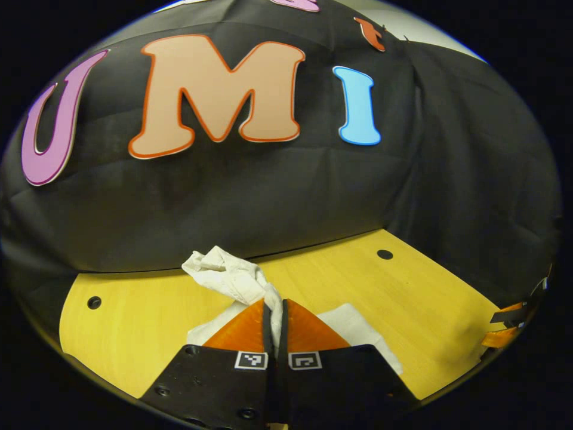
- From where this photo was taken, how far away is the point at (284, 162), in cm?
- About 37.8 cm
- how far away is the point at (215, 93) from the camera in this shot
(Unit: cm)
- About 24.5 cm
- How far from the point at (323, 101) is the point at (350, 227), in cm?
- About 40.7 cm
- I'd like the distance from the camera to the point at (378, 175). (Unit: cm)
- About 49.8 cm
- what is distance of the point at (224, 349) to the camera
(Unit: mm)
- About 64 mm
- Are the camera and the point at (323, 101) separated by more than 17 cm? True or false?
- True
